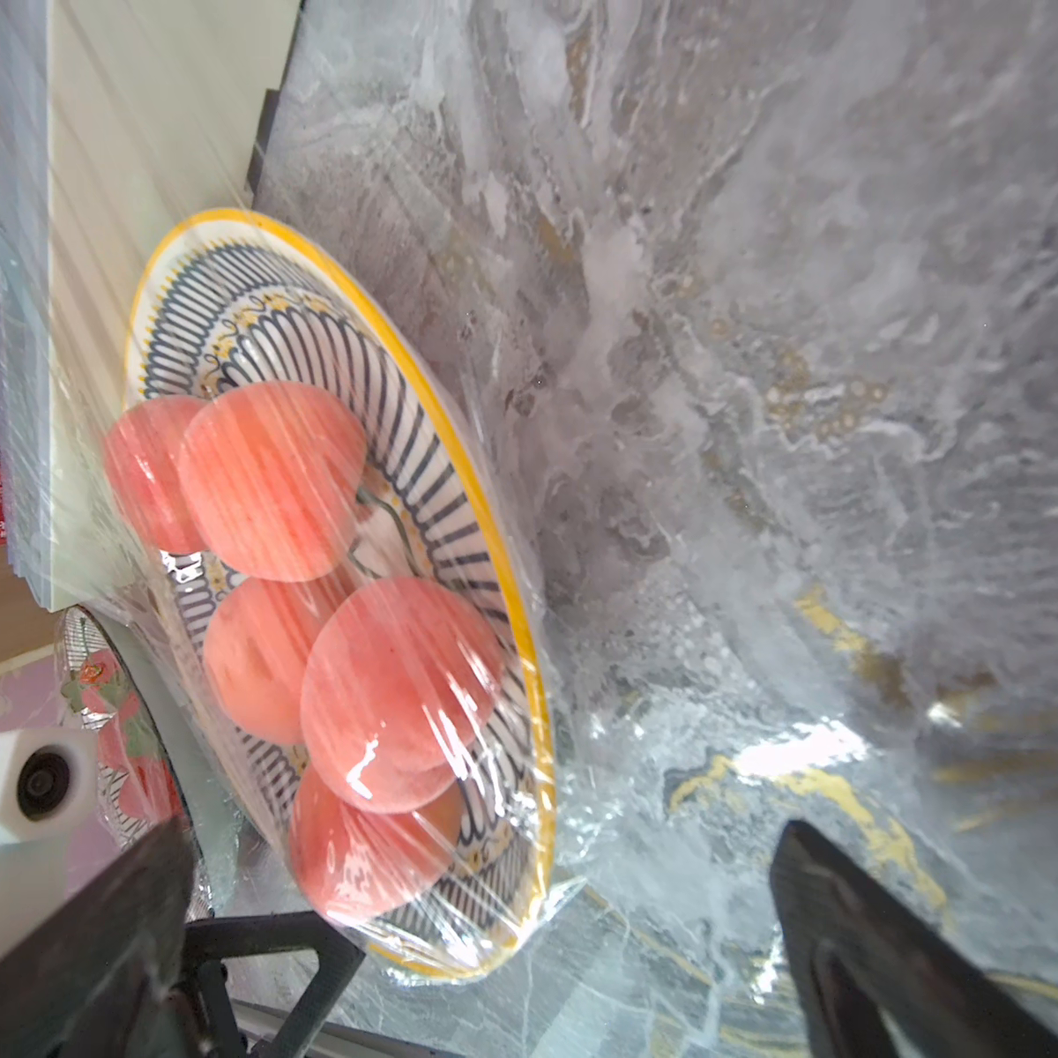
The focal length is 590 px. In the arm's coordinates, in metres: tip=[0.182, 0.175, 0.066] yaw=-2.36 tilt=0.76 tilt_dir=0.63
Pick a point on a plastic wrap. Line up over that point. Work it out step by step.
Plastic wrap: at (404, 695)
Going straight down, the gripper lands at: (552, 786)
Offset right in the picture ≈ -0.035 m
Offset up in the picture ≈ 0.004 m
Picture right, in the arm's axes = (cos(yaw), sin(yaw)) = (cos(-2.36), sin(-2.36)) = (-0.710, -0.704)
Picture up, in the arm's axes = (-sin(yaw), cos(yaw)) = (0.704, -0.710)
Move = offset right * picture right + offset up * picture up = -0.035 * (-0.710, -0.704) + 0.004 * (0.704, -0.710) = (0.028, 0.022) m
Target = tip + move = (0.182, 0.175) + (0.028, 0.022) = (0.210, 0.197) m
Length of the move = sqrt(0.028^2 + 0.022^2) = 0.036 m
Lined up before the move (within 0.02 m)? 0.036 >= 0.02, so no
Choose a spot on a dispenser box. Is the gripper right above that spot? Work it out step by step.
Dispenser box: at (158, 182)
Going straight down, the gripper lands at: (552, 786)
Offset right in the picture ≈ -0.145 m
Offset up in the picture ≈ 0.105 m
Picture right, in the arm's axes = (cos(yaw), sin(yaw)) = (cos(-2.36), sin(-2.36)) = (-0.710, -0.704)
Picture up, in the arm's axes = (-sin(yaw), cos(yaw)) = (0.704, -0.710)
Move = offset right * picture right + offset up * picture up = -0.145 * (-0.710, -0.704) + 0.105 * (0.704, -0.710) = (0.177, 0.028) m
Target = tip + move = (0.182, 0.175) + (0.177, 0.028) = (0.359, 0.203) m
Length of the move = sqrt(0.177^2 + 0.028^2) = 0.179 m
Lined up (within 0.02 m)? 0.179 >= 0.02, so no
